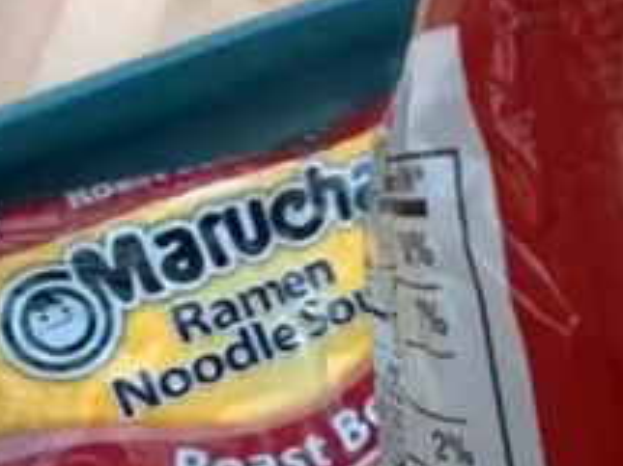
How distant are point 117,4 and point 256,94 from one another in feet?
0.14

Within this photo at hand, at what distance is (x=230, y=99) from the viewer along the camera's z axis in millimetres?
218

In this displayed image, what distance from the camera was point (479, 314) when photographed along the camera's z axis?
62 millimetres

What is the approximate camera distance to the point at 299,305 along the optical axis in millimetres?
201

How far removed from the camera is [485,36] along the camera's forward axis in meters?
0.06

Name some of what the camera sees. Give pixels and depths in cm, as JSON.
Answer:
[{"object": "upright red packet", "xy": [592, 331], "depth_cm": 5.9}]

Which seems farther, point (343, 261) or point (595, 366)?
point (343, 261)

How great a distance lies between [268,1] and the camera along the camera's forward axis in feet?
0.81

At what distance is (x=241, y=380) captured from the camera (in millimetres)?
198

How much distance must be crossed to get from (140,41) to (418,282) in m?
0.18

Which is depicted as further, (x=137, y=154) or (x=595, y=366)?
(x=137, y=154)

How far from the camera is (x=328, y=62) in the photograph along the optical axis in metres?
0.22

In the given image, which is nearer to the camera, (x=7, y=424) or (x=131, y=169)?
(x=7, y=424)

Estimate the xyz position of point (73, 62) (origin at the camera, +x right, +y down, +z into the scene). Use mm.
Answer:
(-53, -39, 234)

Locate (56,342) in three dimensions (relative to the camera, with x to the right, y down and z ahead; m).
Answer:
(-0.049, 0.022, 0.195)

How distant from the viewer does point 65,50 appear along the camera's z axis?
9.20 inches

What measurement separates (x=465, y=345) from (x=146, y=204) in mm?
144

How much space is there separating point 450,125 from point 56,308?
0.15 metres
